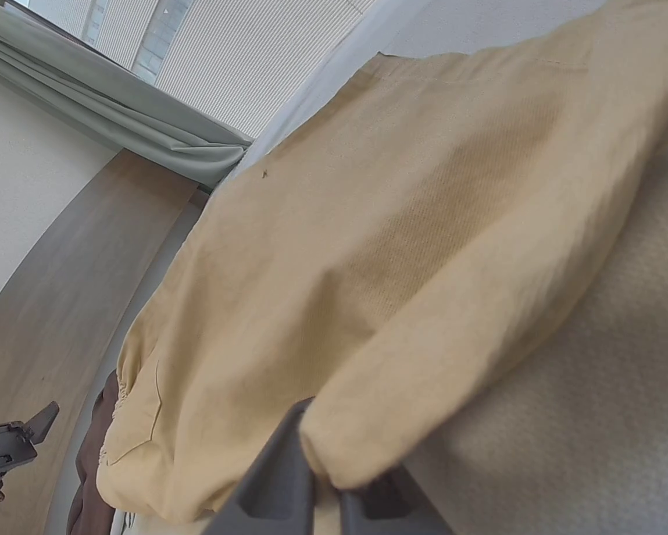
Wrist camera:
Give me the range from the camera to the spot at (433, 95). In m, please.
It's about 0.126 m away.

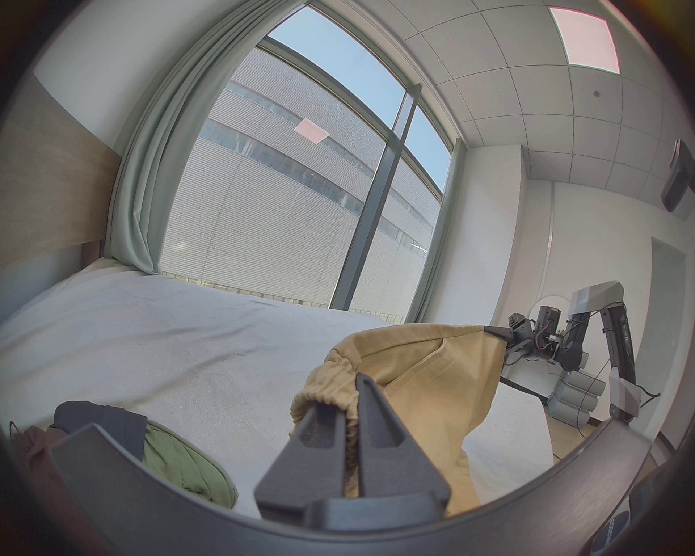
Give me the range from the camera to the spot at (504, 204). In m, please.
It's about 1.593 m away.

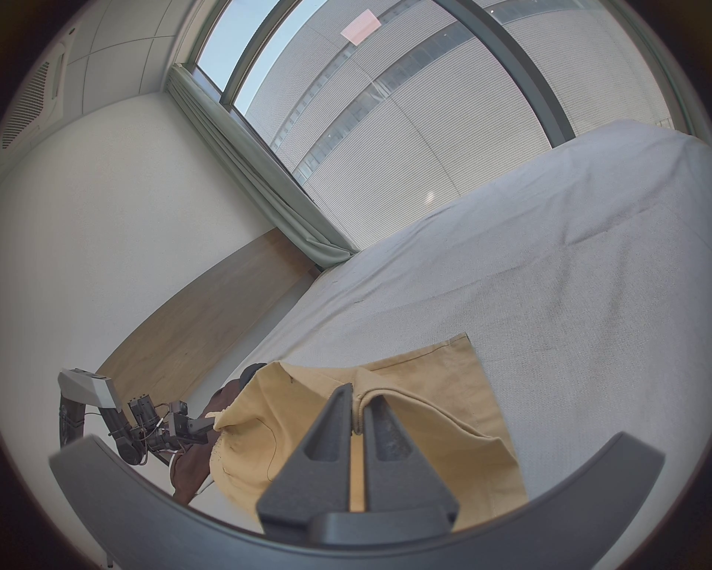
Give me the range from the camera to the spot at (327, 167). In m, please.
It's about 1.044 m away.

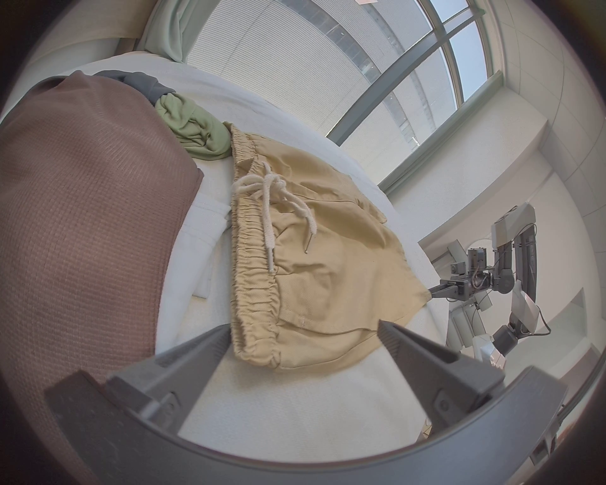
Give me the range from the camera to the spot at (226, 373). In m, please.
It's about 0.077 m away.

